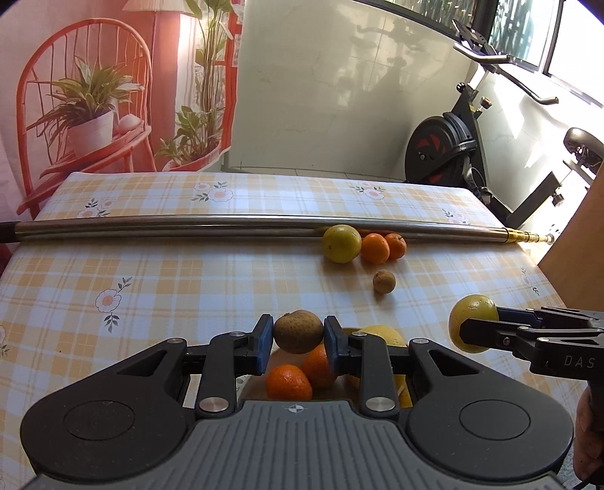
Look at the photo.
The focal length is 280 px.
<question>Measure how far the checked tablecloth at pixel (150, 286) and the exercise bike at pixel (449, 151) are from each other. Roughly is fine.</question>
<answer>roughly 49 inches</answer>
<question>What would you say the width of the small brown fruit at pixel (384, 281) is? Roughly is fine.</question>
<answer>Around 1 inch, I'd say.</answer>
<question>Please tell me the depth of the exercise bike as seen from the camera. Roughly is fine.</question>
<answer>About 42 inches from the camera.</answer>
